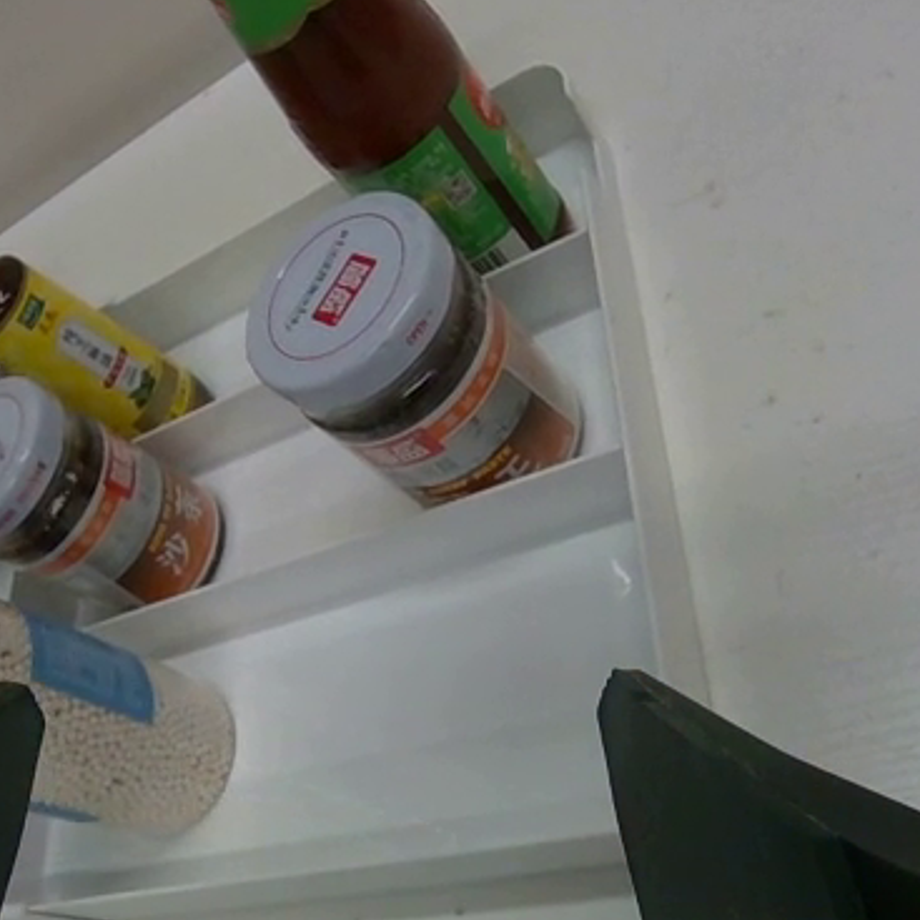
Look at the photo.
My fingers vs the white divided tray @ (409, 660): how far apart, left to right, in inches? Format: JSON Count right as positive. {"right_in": 1.0}
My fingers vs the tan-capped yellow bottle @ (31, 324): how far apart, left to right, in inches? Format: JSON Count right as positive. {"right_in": -4.3}
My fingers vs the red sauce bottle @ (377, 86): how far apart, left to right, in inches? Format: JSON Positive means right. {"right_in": 0.5}
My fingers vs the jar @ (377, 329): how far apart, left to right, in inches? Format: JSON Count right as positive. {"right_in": 0.5}
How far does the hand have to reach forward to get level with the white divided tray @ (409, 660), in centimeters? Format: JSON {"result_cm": 10.2}
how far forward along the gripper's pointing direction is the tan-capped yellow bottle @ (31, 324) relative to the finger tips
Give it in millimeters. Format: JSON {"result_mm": 219}
